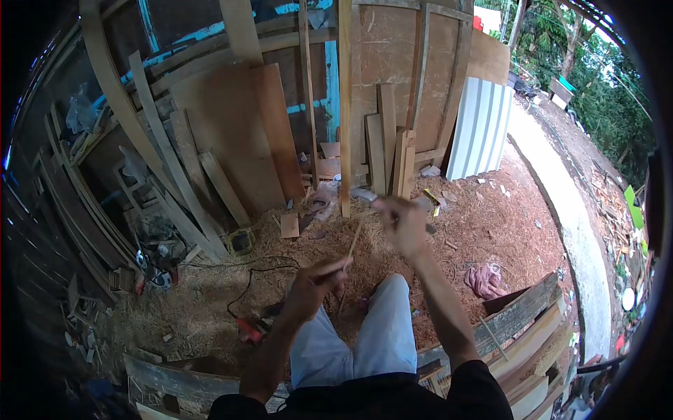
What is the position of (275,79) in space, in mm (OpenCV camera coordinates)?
(-247, -521, 784)

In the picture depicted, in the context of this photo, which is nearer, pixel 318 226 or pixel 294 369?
pixel 294 369

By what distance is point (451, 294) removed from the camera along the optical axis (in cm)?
31.5

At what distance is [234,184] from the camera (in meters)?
1.070

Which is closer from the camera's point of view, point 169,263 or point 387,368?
point 387,368

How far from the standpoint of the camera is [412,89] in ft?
3.281

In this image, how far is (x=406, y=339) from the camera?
48.3cm

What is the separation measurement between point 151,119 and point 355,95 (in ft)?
3.340

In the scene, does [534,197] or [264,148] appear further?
[534,197]

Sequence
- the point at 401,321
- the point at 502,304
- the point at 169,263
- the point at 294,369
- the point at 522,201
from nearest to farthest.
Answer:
1. the point at 294,369
2. the point at 401,321
3. the point at 502,304
4. the point at 169,263
5. the point at 522,201

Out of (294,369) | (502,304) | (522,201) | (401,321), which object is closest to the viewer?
(294,369)

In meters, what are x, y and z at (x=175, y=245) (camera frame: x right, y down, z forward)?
(-1.044, 0.289, 1.119)

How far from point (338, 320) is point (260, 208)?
80.0 cm

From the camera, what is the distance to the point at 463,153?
1.379m

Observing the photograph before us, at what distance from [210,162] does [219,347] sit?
992 mm

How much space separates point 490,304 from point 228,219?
1.645 meters

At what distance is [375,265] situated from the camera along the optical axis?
1169 mm

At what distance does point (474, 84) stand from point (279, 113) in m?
1.265

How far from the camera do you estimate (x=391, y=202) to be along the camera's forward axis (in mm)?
356

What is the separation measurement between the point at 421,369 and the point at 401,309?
22.4 cm

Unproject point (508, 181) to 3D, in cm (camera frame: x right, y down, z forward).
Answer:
(167.2, -20.4, 155.6)

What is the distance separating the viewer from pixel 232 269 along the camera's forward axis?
1083 mm

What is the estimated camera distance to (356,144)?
3.874 feet
